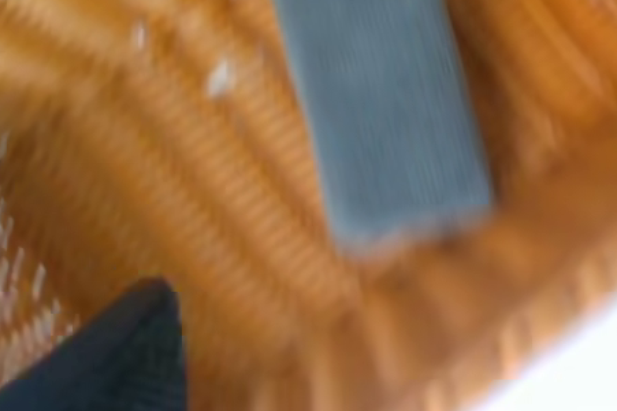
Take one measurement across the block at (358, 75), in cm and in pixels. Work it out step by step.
Actual size ≈ 5.7 cm
Edge pixels: (297, 91), (459, 50)
Apparent size = √((459 − 297)² + (91 − 50)²) = 167 px
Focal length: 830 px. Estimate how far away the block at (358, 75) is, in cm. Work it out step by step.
Distance from the camera = focal length × actual size / apparent size = 830 × 5.7 / 167 = 28.3 cm
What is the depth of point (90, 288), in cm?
29.6
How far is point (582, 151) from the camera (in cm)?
29.3
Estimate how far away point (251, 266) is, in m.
0.296
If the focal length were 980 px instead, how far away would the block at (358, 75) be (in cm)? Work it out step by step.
Distance from the camera = focal length × actual size / apparent size = 980 × 5.7 / 167 = 33.4 cm
